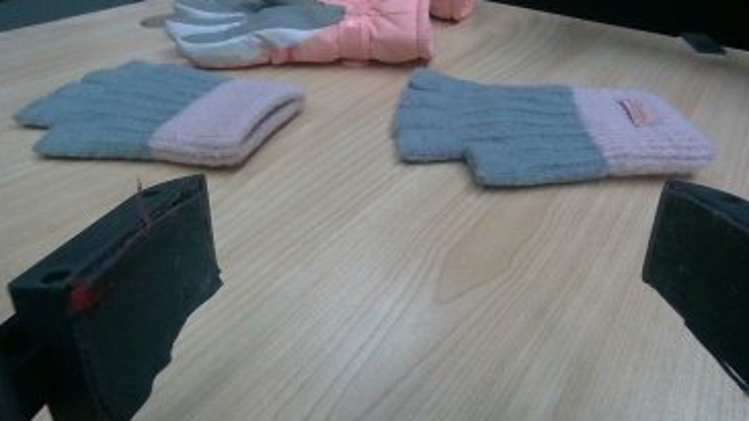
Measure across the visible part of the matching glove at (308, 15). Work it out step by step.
Real size: about 19.9 cm
Opposite edges: (169, 19), (427, 12)
Size in the image = sqrt((427 - 169)^2 + (19 - 12)^2) = 258 px
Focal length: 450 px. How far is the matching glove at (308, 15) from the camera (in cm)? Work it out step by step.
Distance from the camera = focal length * real size / size in the image = 450 * 19.9 / 258 = 34.7 cm
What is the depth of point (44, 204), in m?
0.20
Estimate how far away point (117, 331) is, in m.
0.06
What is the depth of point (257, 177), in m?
0.22
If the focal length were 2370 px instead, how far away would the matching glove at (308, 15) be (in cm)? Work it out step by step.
Distance from the camera = focal length * real size / size in the image = 2370 * 19.9 / 258 = 182.8 cm
